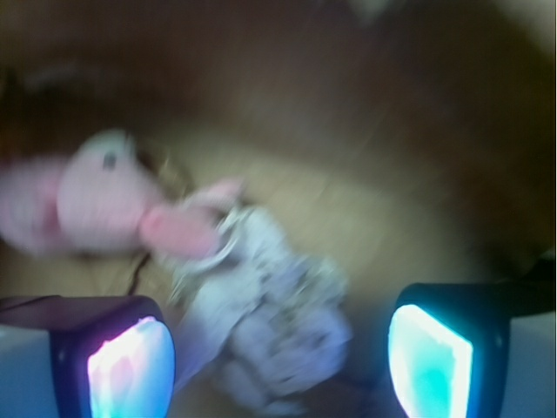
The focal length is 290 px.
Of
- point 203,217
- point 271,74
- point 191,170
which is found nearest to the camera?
point 203,217

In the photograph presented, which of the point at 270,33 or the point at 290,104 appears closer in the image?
the point at 270,33

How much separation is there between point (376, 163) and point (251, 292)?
7.0 cm

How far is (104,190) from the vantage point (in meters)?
0.086

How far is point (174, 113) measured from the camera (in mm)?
126

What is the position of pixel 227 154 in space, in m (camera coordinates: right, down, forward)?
(-0.016, -0.025, 0.125)

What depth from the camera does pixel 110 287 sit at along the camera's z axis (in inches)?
4.56

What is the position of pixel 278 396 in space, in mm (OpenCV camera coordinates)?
(4, 52, 80)

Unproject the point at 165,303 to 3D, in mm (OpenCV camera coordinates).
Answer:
(-40, 36, 115)

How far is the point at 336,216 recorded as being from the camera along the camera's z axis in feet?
0.393

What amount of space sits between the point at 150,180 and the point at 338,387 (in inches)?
4.19

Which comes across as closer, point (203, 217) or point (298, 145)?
point (203, 217)

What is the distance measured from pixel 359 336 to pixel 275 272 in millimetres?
55

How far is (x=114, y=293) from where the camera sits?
0.115 meters

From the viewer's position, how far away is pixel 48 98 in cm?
12.8

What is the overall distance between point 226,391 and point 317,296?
0.130ft

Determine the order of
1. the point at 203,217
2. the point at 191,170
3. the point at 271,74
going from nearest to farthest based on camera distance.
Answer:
1. the point at 203,217
2. the point at 271,74
3. the point at 191,170

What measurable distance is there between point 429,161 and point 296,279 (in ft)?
0.216

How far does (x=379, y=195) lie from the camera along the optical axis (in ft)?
0.386

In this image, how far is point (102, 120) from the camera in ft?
0.426

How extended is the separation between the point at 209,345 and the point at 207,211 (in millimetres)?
37

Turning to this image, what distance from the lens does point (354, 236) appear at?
11.8 centimetres

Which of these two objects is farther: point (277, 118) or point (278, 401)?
point (277, 118)
